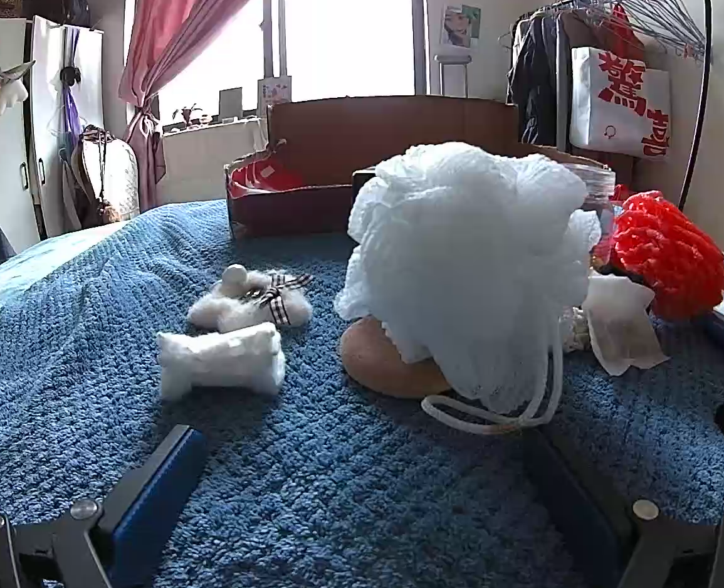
Need depth of the spot at (233, 410) from the camera.
12.3 cm
The plaid bow at (278, 297) further away than the white bone-shaped plush at (222, 360)? True or false?
true
How far is the white bone-shaped plush at (222, 360) to the open cardboard box at (294, 197)?
20.6 cm
I'd like the distance from the camera to the white sachet at (623, 332).
13.5 cm
What's the distance between the red pouf at (670, 260) and the plaid bow at (278, 297)?
20.2 cm
